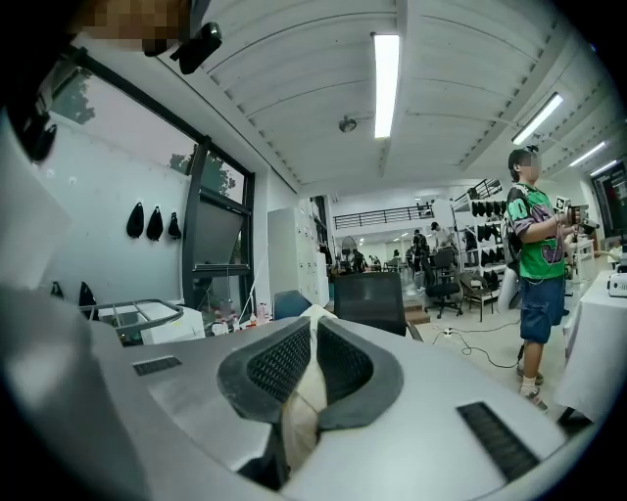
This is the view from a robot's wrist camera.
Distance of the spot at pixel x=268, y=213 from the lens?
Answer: 79.9 in
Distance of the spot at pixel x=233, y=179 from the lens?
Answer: 76.1 in
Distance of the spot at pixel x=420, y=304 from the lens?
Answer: 83.8 in
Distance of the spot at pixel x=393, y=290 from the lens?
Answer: 35.9 in
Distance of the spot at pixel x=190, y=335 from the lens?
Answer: 22.8 in
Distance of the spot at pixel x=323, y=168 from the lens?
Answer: 108.9 in
